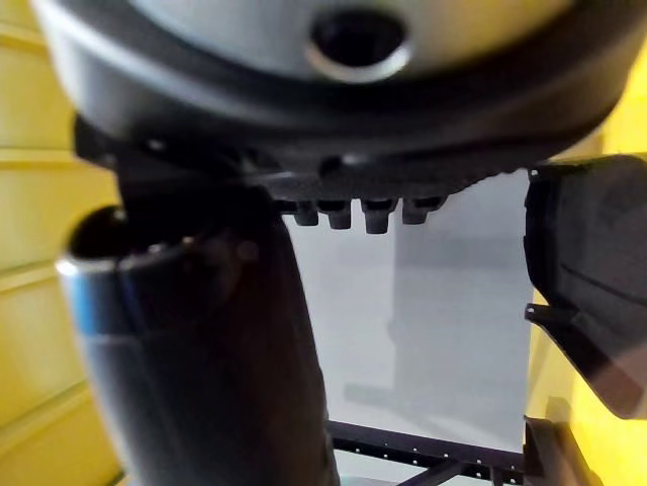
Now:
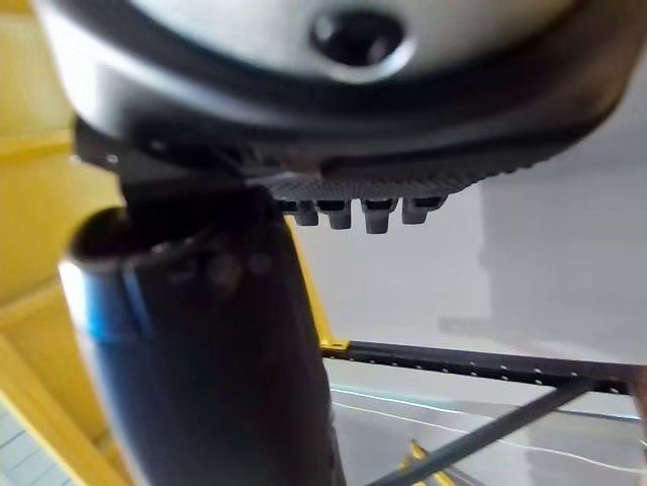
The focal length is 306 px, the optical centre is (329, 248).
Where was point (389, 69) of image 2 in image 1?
moved
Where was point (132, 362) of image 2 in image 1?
on the gripper
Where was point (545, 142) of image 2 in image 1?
on the gripper
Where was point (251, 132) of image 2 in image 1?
on the gripper
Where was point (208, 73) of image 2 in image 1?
on the gripper
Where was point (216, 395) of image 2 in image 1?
on the gripper
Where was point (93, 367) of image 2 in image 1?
on the gripper
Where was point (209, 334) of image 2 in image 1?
on the gripper
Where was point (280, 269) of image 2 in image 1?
on the gripper
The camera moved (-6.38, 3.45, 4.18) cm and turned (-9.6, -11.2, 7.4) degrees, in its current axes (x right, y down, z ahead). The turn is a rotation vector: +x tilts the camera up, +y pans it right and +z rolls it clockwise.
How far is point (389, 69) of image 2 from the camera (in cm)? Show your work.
In image 1: it moved, so can't triangulate
Estimated depth ≈ 5.5 cm
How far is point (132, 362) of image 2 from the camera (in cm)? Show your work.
In image 1: it moves with the camera, so can't triangulate
Estimated depth ≈ 4.3 cm
